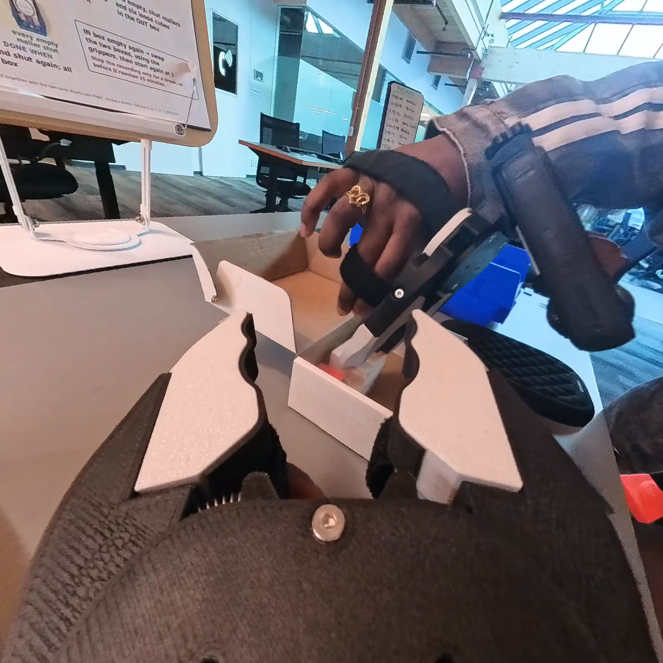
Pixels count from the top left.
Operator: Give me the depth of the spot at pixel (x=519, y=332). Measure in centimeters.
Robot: Somewhere near 45.9 centimeters.
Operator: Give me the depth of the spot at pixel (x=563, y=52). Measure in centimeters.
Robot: Somewhere near 450.7 centimeters.
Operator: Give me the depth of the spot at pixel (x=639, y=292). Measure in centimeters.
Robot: Somewhere near 415.2 centimeters.
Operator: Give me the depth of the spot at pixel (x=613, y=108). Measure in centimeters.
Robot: Somewhere near 19.1 centimeters.
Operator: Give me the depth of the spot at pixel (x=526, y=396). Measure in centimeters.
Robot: Somewhere near 30.0 centimeters.
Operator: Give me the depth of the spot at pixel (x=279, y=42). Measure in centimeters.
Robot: Somewhere near 453.6 centimeters.
